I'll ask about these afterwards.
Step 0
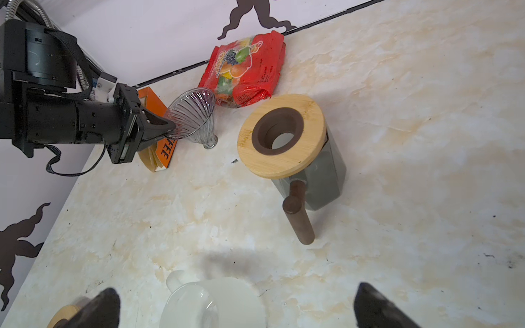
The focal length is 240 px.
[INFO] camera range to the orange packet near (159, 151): 461 millimetres
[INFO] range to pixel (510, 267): 233 millimetres
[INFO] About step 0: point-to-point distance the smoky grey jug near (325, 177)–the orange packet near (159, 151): 335 millimetres
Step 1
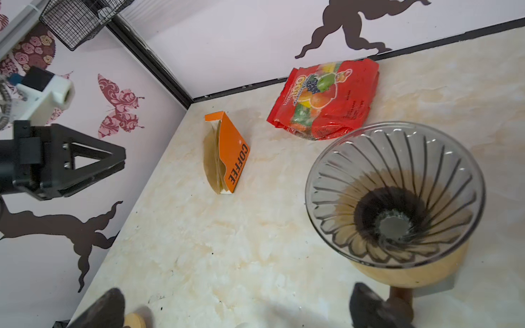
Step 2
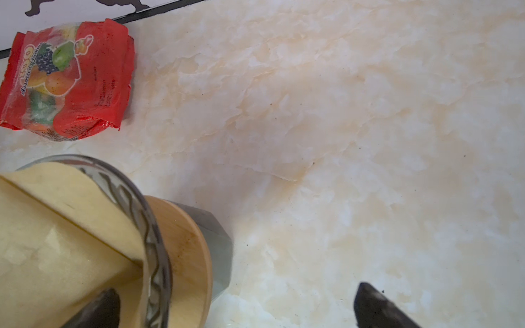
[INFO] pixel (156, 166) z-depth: 270 millimetres
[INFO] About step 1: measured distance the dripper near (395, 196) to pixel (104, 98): 759 millimetres
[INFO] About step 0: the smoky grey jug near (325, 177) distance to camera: 277 millimetres
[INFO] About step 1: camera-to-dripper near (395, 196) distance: 238 millimetres
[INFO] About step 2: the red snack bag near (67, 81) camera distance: 268 millimetres
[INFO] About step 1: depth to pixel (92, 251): 649 millimetres
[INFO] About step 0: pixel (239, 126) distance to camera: 455 millimetres
